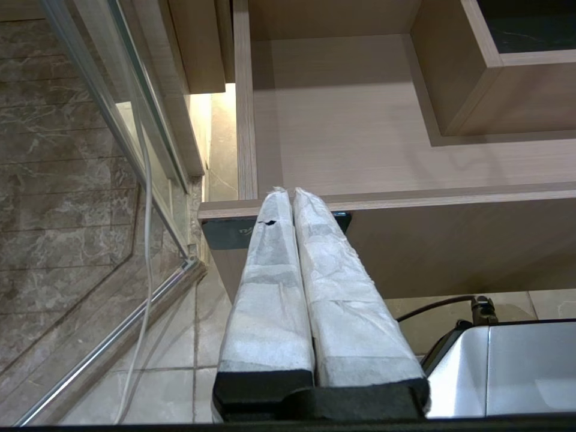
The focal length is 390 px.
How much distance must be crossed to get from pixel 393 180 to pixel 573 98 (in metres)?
0.21

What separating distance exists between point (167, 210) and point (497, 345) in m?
0.39

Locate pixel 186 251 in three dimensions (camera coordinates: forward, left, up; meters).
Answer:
(0.572, 0.154, -0.053)

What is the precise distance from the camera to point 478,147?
0.47m

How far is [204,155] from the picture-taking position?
0.66 metres

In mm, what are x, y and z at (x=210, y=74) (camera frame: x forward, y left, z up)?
(527, 108, 193)

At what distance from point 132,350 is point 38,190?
0.33 m

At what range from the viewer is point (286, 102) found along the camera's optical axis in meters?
0.49

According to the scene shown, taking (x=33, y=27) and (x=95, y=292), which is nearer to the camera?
(x=95, y=292)

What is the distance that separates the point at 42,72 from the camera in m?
0.75

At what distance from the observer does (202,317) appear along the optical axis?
22.68 inches

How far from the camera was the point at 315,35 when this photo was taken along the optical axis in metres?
0.54

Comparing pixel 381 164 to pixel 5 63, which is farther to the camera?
pixel 5 63

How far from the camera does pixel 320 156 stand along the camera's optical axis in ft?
1.50

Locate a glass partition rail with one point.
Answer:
(116,333)

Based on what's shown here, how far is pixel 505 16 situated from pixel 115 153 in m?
0.66

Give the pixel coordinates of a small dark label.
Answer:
[232,233]

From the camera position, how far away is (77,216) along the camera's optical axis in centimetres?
61.6
